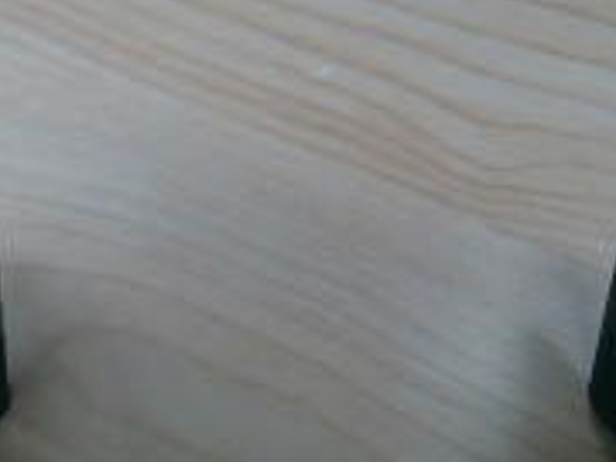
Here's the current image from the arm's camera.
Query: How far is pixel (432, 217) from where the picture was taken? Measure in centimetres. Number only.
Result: 11.8
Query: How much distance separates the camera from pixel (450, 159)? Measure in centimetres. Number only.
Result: 12.4
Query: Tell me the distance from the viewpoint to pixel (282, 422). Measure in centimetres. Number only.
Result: 10.0
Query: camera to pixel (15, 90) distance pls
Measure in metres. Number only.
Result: 0.122
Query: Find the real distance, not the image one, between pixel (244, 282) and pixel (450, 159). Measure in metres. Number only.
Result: 0.040
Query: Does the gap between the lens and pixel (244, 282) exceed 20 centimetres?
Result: no
